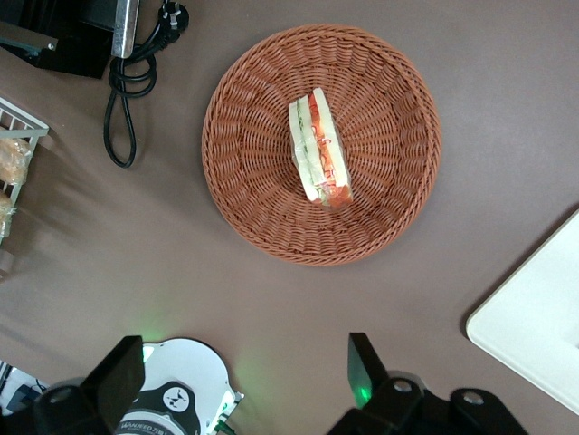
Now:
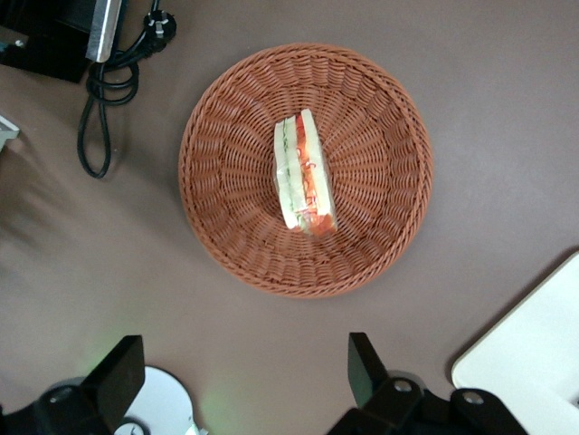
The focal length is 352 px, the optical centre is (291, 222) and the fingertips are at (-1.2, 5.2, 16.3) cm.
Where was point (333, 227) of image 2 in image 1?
[349, 197]
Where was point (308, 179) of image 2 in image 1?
[324, 154]
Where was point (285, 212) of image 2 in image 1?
[306, 186]
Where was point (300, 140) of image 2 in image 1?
[314, 117]
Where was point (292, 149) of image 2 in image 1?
[307, 126]
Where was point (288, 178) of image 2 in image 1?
[306, 154]
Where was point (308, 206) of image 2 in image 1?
[326, 179]
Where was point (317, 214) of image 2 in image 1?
[335, 186]
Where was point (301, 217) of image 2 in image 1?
[321, 190]
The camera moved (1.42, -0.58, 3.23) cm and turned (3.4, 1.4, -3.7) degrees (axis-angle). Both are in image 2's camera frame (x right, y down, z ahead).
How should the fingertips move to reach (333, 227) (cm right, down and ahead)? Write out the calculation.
In image 1: (349, 197)
Lens distortion: small
Corrected for the turn = (349, 197) rotated by (-3.4, -1.4, 3.7) degrees = (341, 221)
Shift in x = 341 - 333 = 8 px, too small to triangulate
Depth by eye: about 39.2 cm
Right of the camera = (x - centre x) * depth / focal length = (333 - 291) * 39.2 / 352 = 4.7 cm
Down from the camera = (y - centre y) * depth / focal length = (227 - 222) * 39.2 / 352 = 0.6 cm
Offset = (right, down, depth) - fingertips = (4.7, 0.6, 39.2) - (-1.2, 5.2, 16.3) = (5.9, -4.6, 22.9) cm
Between the fingers? no
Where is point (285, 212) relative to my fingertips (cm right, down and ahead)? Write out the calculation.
In image 1: (306, 186)
Lens distortion: small
Corrected for the turn = (306, 186) rotated by (-3.4, -1.4, 3.7) degrees = (299, 208)
Shift in x = 299 - 285 = 14 px
Pixels from centre = 299 - 291 = 8 px
Depth = (focal length * move right - pixels from centre * move ahead) / shift = (352 * 1.42 - 8 * 3.23) / 14 = (499.84 - 25.84) / 14 = 474 / 14 = 33.9 cm
Right of the camera = (x - centre x) * depth / focal length = (285 - 291) * 33.9 / 352 = -0.6 cm
Down from the camera = (y - centre y) * depth / focal length = (212 - 222) * 33.9 / 352 = -1.0 cm
Offset = (right, down, depth) - fingertips = (-0.6, -1.0, 33.9) - (-1.2, 5.2, 16.3) = (0.6, -6.2, 17.6) cm
Between the fingers? no
